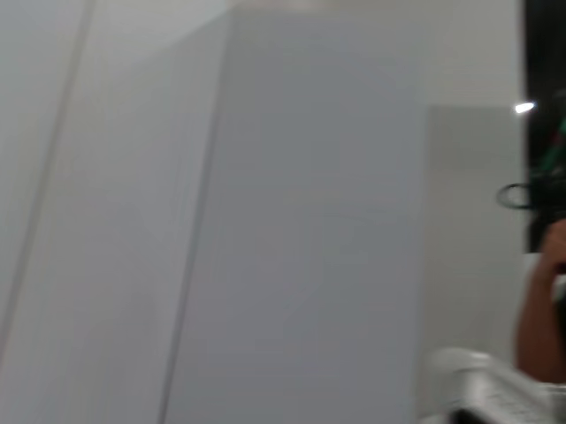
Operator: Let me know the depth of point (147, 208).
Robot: 77 centimetres
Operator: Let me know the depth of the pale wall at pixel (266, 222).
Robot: 87 centimetres
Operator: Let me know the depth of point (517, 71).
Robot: 134 centimetres
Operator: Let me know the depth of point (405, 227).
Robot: 84 centimetres
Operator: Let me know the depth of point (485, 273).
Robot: 123 centimetres
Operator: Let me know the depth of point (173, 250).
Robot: 84 centimetres
